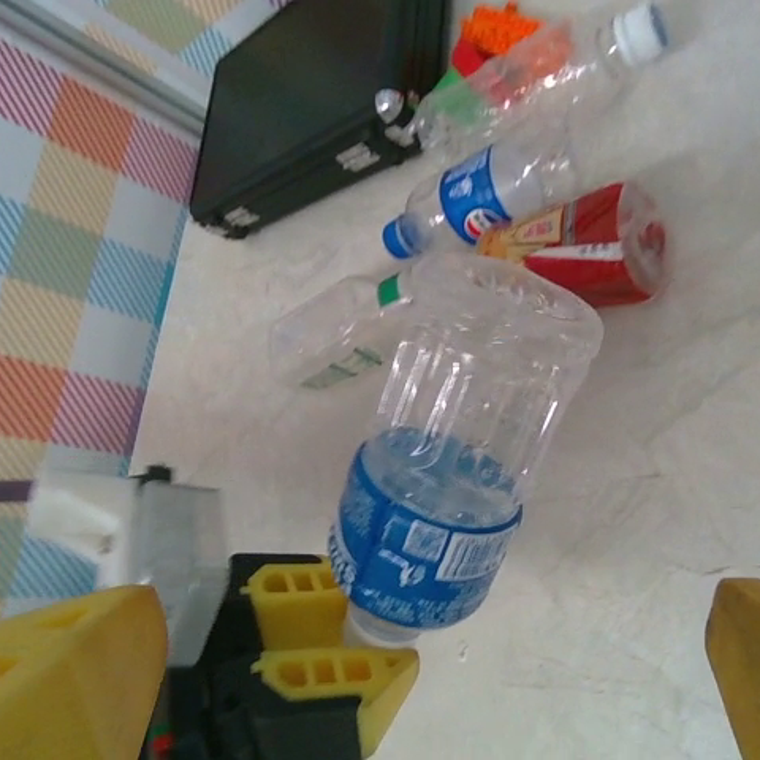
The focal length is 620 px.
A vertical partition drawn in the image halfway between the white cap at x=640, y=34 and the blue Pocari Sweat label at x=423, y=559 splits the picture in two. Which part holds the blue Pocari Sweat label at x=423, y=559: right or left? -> Left
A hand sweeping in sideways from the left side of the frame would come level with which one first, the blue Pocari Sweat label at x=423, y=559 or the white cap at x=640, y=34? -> The blue Pocari Sweat label
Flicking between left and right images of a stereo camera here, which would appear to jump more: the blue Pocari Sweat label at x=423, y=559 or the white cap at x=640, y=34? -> The blue Pocari Sweat label
